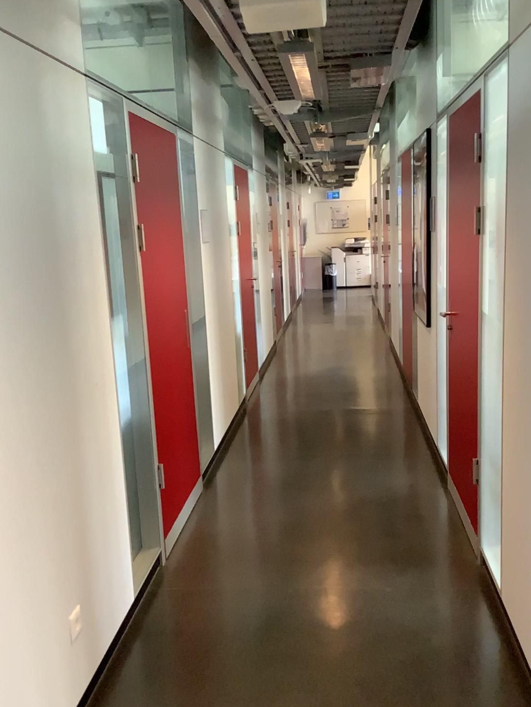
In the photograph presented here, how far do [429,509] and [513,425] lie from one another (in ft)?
5.49

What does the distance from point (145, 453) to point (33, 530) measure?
1.27 m

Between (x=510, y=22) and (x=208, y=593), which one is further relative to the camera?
(x=208, y=593)

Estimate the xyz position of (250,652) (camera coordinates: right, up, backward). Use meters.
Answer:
(-0.06, -1.13, -2.80)

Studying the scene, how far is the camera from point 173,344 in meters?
4.05

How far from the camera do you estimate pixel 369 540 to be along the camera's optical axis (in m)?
3.73

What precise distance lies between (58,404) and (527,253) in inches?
60.3

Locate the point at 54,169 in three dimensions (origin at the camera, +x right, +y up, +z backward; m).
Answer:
(-0.68, 0.59, -2.40)

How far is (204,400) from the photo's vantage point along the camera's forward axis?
478cm

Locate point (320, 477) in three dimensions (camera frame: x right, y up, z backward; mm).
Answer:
(350, -785, -4681)

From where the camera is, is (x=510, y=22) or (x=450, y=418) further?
(x=450, y=418)

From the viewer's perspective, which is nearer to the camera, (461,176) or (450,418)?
(461,176)

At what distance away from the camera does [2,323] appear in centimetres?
198

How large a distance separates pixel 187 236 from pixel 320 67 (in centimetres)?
128

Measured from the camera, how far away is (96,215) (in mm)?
2895

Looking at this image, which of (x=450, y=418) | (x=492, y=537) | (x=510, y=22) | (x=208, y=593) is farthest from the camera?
(x=450, y=418)

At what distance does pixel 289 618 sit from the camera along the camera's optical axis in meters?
3.04

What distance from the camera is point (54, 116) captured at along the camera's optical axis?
242 cm

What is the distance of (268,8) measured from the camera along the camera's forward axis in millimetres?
2345

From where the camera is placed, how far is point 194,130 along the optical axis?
15.4ft

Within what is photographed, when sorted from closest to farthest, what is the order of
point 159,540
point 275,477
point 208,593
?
point 208,593
point 159,540
point 275,477

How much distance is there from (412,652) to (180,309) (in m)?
2.26

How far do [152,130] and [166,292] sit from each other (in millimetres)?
817
